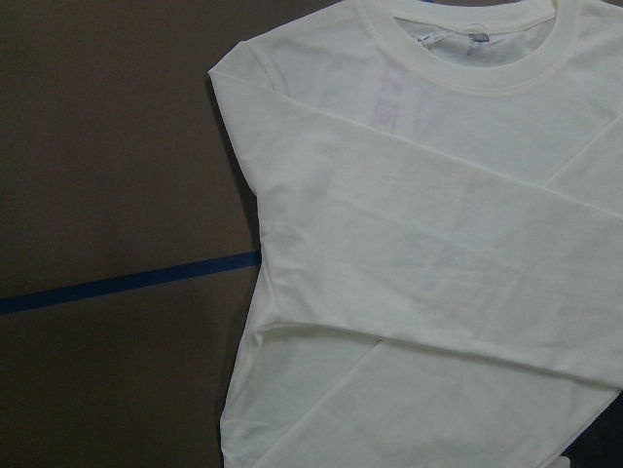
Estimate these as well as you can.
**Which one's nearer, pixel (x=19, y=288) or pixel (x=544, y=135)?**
Measured from the camera, the closer of pixel (x=19, y=288) and pixel (x=544, y=135) is pixel (x=19, y=288).

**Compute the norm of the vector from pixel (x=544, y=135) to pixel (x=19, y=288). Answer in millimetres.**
A string stretched from pixel (x=544, y=135) to pixel (x=19, y=288) would measure 402 mm.

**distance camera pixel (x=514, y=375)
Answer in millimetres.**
Pixel (x=514, y=375) appears at a camera distance of 312 mm.

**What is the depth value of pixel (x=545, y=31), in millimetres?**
From the look of it, pixel (x=545, y=31) is 399 mm from the camera.

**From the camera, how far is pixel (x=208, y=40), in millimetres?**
The depth of pixel (x=208, y=40) is 355 mm.

